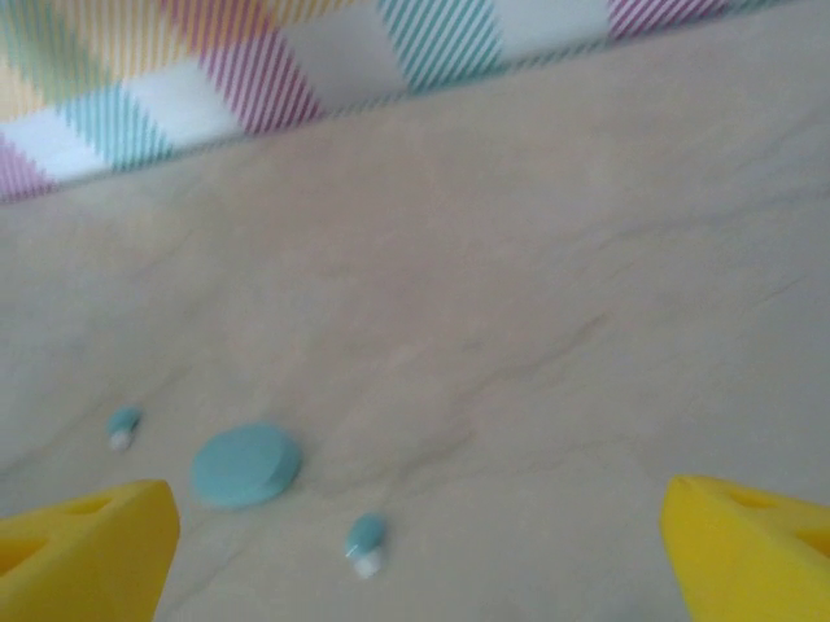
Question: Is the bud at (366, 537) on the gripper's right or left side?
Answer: left

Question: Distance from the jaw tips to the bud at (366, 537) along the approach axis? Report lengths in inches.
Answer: 4

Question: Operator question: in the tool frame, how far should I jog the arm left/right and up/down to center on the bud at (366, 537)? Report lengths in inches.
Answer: left by 1, down by 5

